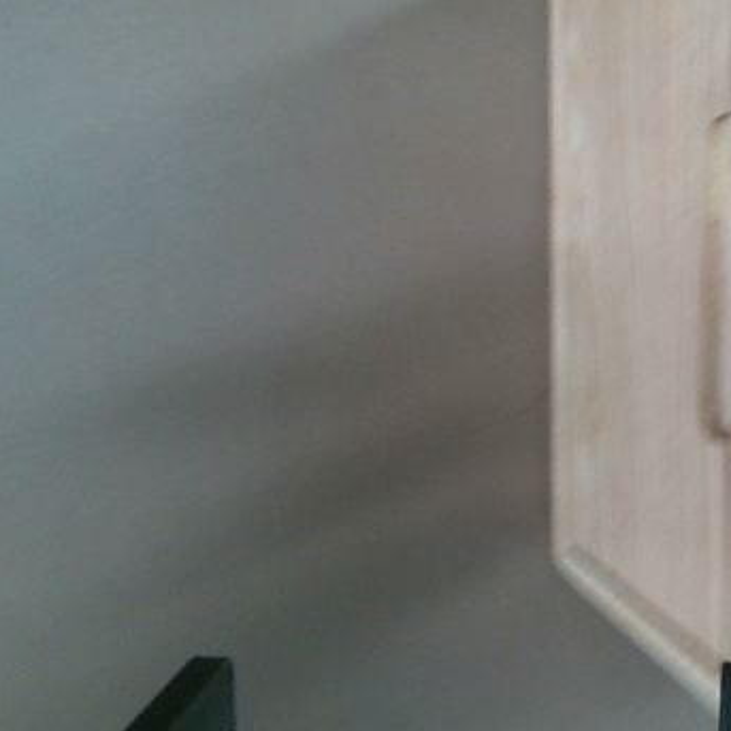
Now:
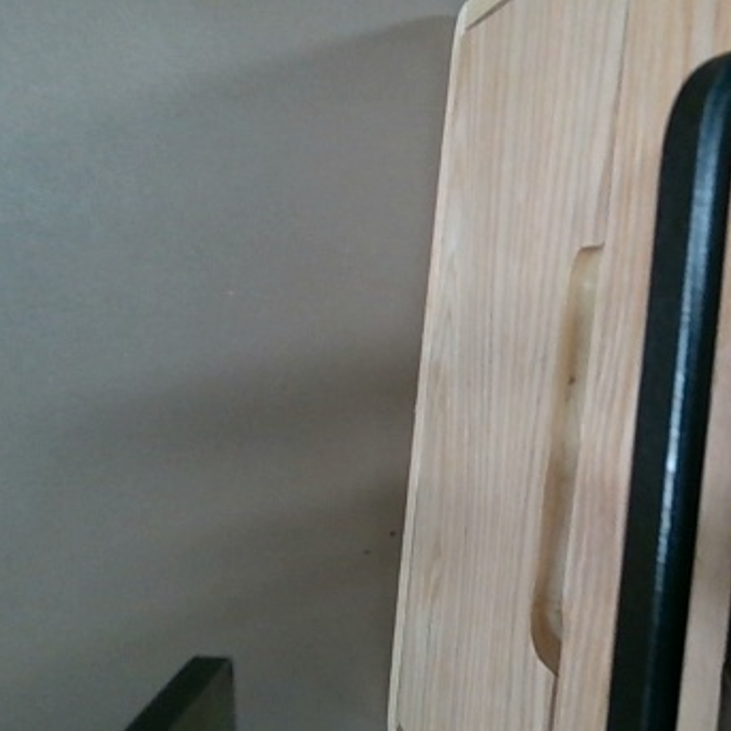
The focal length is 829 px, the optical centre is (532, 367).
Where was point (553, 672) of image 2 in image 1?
[725, 444]
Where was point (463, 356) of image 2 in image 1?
[600, 230]
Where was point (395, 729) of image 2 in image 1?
[564, 553]
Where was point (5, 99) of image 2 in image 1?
[214, 65]
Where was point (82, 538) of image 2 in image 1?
[312, 415]
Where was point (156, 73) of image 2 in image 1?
[322, 28]
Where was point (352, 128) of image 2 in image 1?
[477, 55]
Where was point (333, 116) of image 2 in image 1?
[461, 46]
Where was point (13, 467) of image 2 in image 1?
[257, 363]
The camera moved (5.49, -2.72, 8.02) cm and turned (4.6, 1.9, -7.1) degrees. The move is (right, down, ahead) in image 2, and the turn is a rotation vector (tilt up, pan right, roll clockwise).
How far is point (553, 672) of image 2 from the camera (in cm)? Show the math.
In image 1: (725, 444)
Lens distortion: small
Without the rotation = (725, 444) rotated by (-4.6, -1.9, 7.1) degrees = (683, 533)
Parallax in y = 533 - 672 = -139 px
Pixels from centre = 533 - 367 = 166 px
Depth = (focal length · move down - pixels from centre · move ahead) / parallax = (829 · (-2.72) - 166 · 8.02) / (-139) = (-2254.88 - 1331.32) / (-139) = -3586.2 / (-139) = 25.8 cm
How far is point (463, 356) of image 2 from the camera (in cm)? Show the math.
In image 1: (600, 230)
Lens distortion: small
Without the rotation = (600, 230) rotated by (-4.6, -1.9, 7.1) degrees = (584, 305)
Parallax in x = 584 - 463 = 121 px
Pixels from centre = 584 - 532 = 52 px
Depth = (focal length · move right - pixels from centre · move ahead) / parallax = (829 · 5.49 - 52 · 8.02) / 121 = (4551.21 - 417.04) / 121 = 4134.17 / 121 = 34.2 cm
